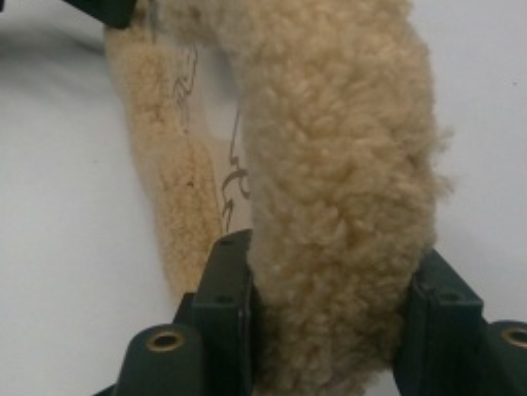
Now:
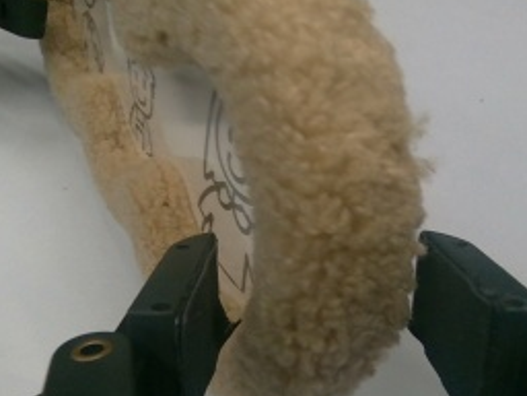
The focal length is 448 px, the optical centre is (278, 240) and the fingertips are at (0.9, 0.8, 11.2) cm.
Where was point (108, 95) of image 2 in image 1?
[154, 67]
